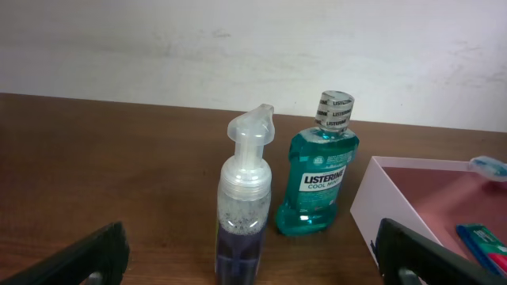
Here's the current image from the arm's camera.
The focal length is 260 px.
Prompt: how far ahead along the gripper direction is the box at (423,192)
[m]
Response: That'd be 0.206 meters.

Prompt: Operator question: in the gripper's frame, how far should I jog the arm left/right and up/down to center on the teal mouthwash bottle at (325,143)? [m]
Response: Shift 0.068 meters to the right and 0.037 meters down.

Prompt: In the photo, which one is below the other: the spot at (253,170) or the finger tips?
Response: The finger tips appear below the spot at (253,170) in the photo.

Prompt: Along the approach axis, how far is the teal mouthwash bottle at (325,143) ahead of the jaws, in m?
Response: I'd say 0.150 meters.

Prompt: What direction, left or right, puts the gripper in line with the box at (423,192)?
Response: The box at (423,192)? right.

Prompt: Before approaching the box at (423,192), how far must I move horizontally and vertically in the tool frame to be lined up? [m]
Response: The in-plane displacement from the gripper axis to the box at (423,192) amounts to 0.225 meters to the right and 0.137 meters down.

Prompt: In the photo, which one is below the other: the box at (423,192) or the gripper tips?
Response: In the photo, the gripper tips are below the box at (423,192).

